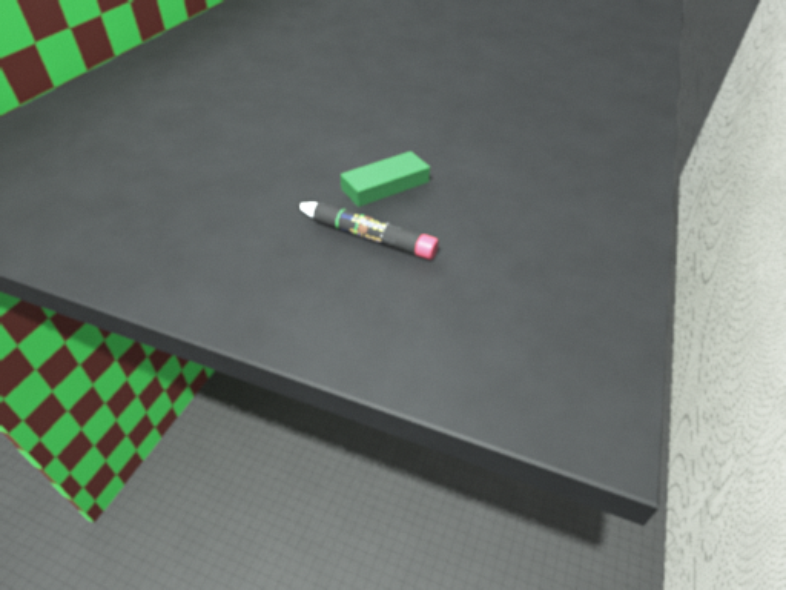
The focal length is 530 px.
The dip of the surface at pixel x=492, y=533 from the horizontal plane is 0°.
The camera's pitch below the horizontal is 45°.
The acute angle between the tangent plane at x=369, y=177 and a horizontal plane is 1°.
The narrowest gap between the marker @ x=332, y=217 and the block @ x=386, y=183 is 2.5 cm.
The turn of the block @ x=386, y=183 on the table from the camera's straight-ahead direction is 57°.
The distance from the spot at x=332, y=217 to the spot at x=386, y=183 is 7.1 cm.
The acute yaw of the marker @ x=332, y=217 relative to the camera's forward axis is 64°.
